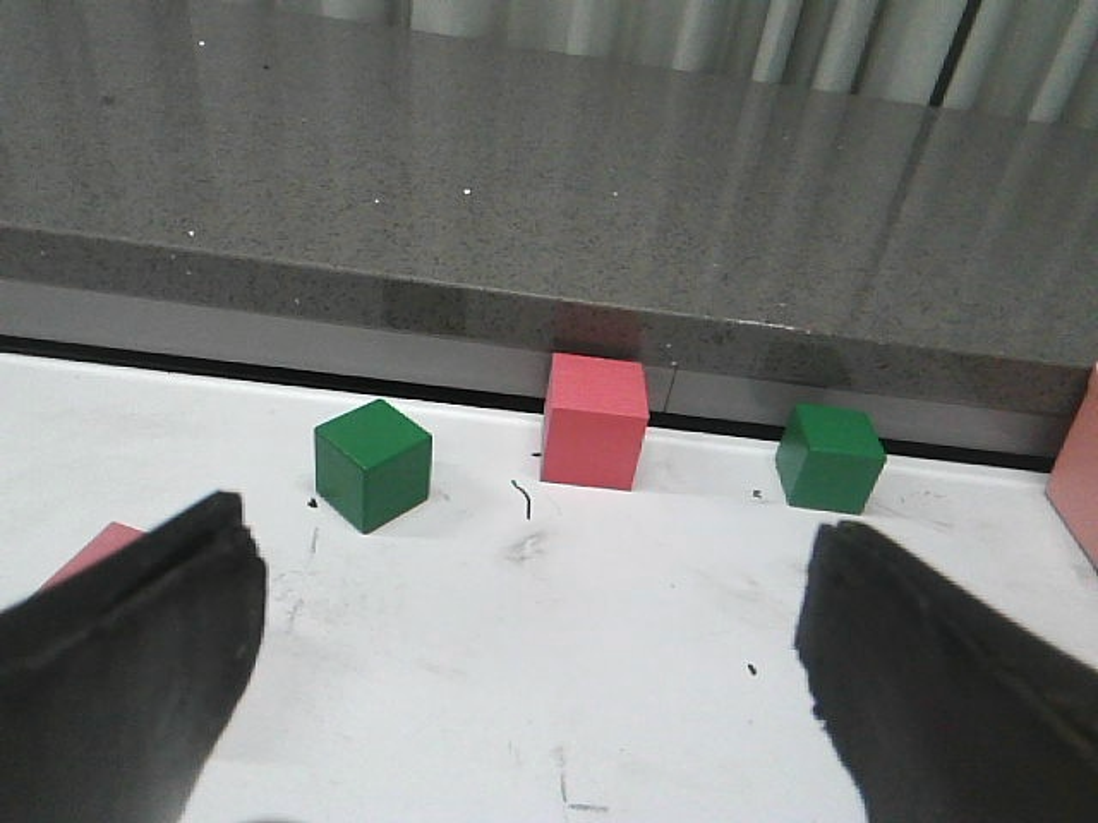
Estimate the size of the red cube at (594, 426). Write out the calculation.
Actual size ≈ 8.3 cm
Edge pixels: (588, 486), (602, 358)
Size in pixels = √((602 − 588)² + (486 − 358)²) = 129 px
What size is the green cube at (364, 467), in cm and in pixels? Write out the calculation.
Actual size ≈ 7.5 cm
Edge pixels: (318, 491), (430, 435)
Size in pixels = √((430 − 318)² + (491 − 435)²) = 125 px
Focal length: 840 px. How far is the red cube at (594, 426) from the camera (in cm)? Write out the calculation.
Depth = focal length × actual size ÷ size in pixels = 840 × 8.3 ÷ 129 = 54.0 cm
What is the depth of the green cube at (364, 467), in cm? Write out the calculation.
Depth = focal length × actual size ÷ size in pixels = 840 × 7.5 ÷ 125 = 50.4 cm
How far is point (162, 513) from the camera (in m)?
0.47
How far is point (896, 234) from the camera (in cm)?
70.5
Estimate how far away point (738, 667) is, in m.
0.44
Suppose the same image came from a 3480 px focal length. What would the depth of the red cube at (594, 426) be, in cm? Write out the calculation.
Depth = focal length × actual size ÷ size in pixels = 3480 × 8.3 ÷ 129 = 223.9 cm
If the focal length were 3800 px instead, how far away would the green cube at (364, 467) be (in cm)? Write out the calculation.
Depth = focal length × actual size ÷ size in pixels = 3800 × 7.5 ÷ 125 = 228.0 cm
